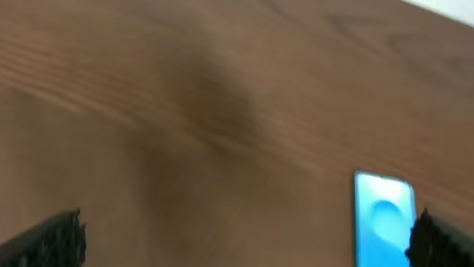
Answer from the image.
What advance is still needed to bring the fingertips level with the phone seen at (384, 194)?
27.2 cm
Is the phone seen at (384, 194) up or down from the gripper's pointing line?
down
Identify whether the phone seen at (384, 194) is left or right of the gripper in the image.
right
